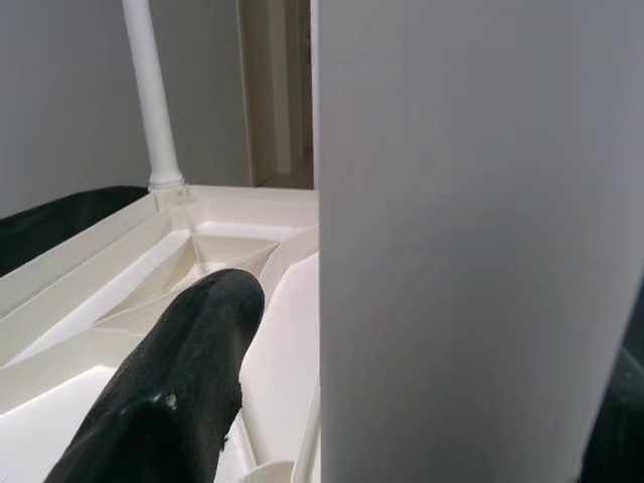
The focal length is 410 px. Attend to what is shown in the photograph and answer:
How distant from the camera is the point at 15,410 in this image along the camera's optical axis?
0.26 m

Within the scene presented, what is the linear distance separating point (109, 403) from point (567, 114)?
7.2 cm

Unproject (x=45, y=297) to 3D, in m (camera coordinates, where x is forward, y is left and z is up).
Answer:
(0.303, 0.207, -0.046)

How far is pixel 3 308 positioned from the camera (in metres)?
0.27

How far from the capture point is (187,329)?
68 millimetres

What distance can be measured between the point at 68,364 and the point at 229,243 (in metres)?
0.22

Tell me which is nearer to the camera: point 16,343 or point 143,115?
point 16,343

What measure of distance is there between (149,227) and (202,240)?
0.198 ft

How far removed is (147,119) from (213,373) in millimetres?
527

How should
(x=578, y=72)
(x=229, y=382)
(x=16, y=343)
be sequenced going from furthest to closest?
(x=16, y=343) > (x=229, y=382) > (x=578, y=72)

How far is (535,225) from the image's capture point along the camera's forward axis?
2.02 inches

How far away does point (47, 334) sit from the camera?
0.978 ft

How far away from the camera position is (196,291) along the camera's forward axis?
0.08m

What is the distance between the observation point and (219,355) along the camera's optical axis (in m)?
0.07

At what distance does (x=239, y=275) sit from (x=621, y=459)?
0.244ft

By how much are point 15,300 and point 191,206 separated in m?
0.23

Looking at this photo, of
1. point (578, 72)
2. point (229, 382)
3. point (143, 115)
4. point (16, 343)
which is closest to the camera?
point (578, 72)

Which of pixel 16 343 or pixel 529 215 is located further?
pixel 16 343

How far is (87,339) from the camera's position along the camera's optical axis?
0.29 meters

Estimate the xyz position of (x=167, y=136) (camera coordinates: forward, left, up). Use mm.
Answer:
(535, 203, 132)

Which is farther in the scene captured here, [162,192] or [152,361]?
[162,192]

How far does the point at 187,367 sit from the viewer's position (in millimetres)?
62

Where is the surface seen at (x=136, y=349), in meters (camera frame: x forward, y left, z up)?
(0.067, 0.031, -0.019)
